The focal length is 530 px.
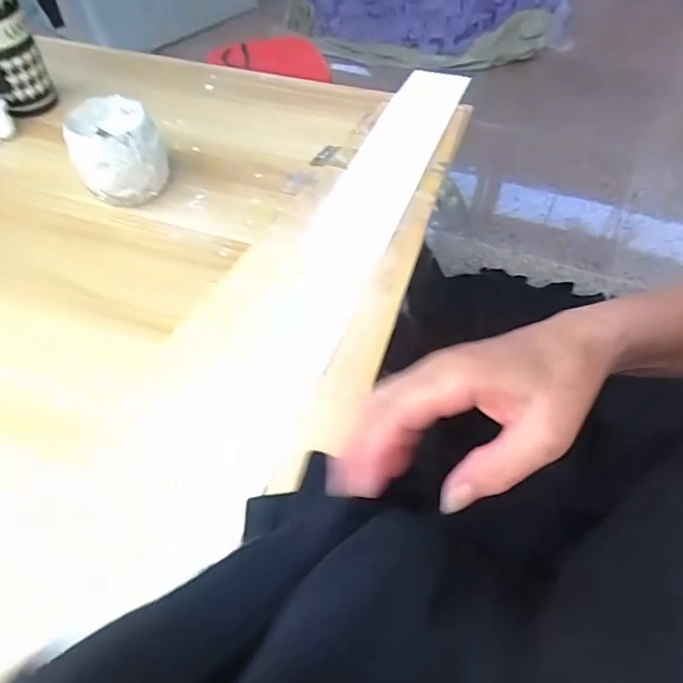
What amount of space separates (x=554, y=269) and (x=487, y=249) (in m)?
0.191

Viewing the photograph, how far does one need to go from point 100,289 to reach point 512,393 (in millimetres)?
402

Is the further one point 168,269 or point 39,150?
point 39,150

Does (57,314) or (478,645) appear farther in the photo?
(57,314)

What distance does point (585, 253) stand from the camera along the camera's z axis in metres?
1.489

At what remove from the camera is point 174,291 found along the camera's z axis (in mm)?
485

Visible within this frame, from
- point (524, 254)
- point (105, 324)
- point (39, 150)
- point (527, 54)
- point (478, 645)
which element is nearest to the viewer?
point (478, 645)

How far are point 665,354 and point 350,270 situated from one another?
0.273 metres

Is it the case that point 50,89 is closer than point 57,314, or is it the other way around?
point 57,314

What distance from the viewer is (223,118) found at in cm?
66.4

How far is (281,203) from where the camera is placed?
0.555 metres

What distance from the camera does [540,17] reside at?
7.143 ft

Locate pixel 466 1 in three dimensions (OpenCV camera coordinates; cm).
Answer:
(52.4, -142.3, 221.2)

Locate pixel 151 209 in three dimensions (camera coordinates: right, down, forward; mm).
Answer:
(-200, -139, 557)

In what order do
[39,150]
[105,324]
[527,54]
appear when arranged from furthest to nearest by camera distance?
[527,54] → [39,150] → [105,324]

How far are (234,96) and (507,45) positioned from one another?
1876 millimetres

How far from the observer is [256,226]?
536 millimetres

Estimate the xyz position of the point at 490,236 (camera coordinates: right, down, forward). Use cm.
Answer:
(43.7, -30.7, 154.9)

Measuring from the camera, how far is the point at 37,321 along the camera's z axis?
0.486 meters

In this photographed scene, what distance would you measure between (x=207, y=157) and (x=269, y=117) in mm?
102

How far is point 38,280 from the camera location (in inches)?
20.04

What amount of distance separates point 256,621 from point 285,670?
25 mm

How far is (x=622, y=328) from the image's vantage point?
0.260m
